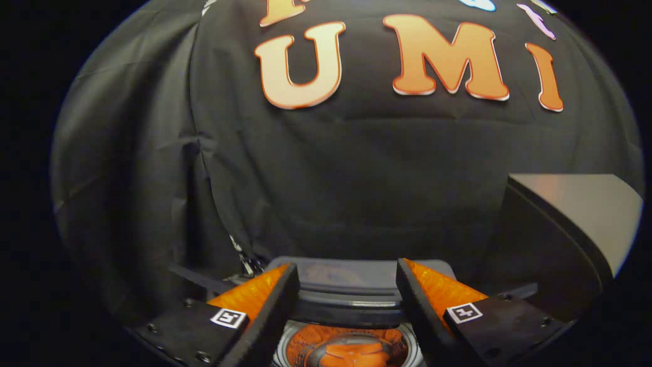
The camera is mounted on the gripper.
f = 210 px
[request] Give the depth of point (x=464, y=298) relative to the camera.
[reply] 0.072 m
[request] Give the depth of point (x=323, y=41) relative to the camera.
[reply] 0.485 m
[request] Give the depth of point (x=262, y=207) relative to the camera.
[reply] 0.817 m
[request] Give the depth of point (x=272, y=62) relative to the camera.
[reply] 0.561 m
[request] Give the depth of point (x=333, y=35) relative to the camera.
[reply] 0.468 m
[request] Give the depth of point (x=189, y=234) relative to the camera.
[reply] 0.627 m
